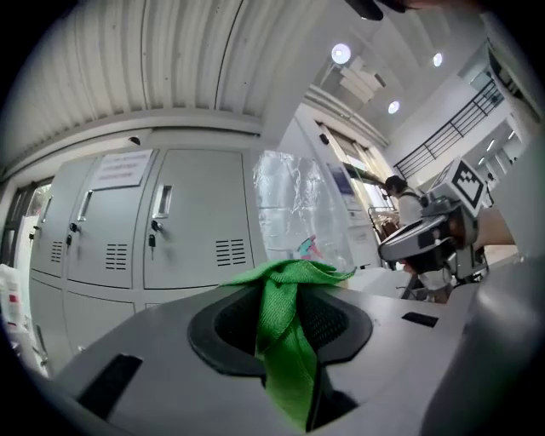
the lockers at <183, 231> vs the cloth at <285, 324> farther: lockers
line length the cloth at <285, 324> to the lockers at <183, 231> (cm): 30.1
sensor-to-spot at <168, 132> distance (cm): 86.1
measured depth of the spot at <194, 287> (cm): 23.4
